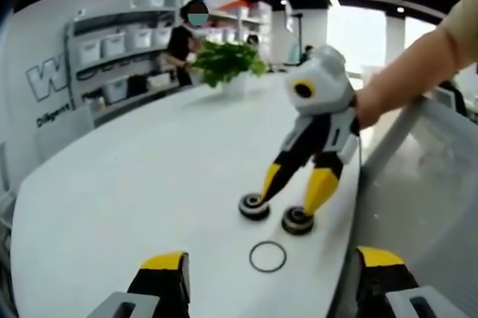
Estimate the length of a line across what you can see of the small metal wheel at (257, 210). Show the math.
Physical size ≈ 4.4 cm
Opposite edges: (243, 196), (265, 218)
Size in the image = √((265 − 243)² + (218 − 196)²) = 31 px
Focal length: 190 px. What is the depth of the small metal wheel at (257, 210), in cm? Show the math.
Depth = focal length × physical size / size in the image = 190 × 4.4 / 31 = 27.0 cm
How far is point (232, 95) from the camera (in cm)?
89.6
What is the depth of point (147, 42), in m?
1.580
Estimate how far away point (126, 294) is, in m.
0.052
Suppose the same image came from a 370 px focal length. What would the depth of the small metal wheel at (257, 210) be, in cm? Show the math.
Depth = focal length × physical size / size in the image = 370 × 4.4 / 31 = 52.5 cm
